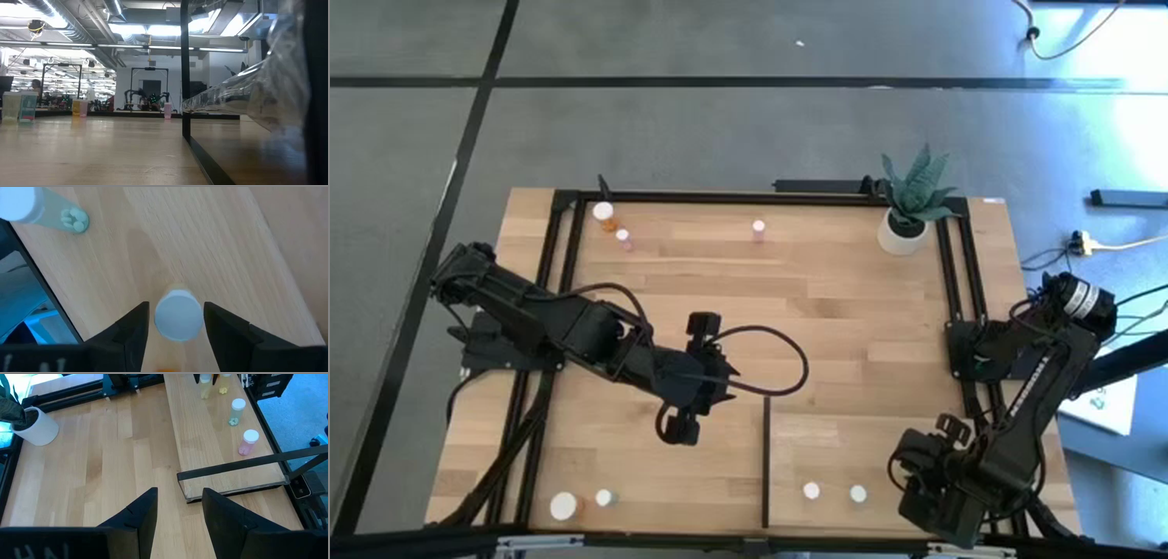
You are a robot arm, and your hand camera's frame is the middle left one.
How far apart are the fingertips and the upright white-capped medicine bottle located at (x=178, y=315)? 2.3 cm.
